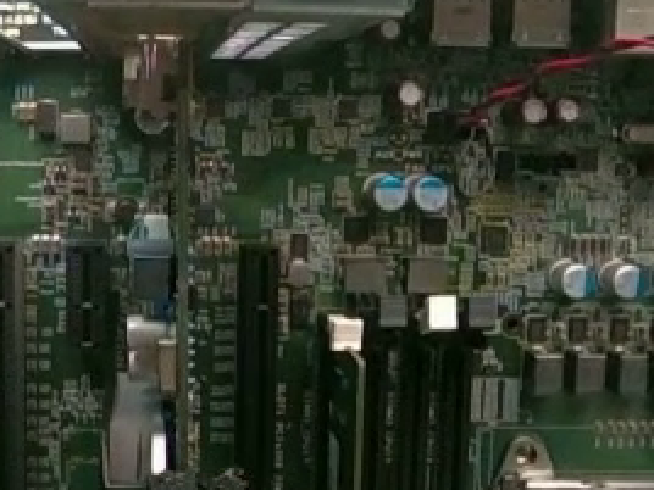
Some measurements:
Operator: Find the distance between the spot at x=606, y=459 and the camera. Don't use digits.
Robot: Two hundred fifty-six millimetres.
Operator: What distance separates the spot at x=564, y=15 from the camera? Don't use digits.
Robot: Two hundred twenty-five millimetres.
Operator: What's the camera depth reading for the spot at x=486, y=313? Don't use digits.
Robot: Two hundred thirty millimetres.
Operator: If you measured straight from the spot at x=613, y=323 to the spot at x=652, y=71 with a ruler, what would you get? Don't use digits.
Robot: Sixty-one millimetres.
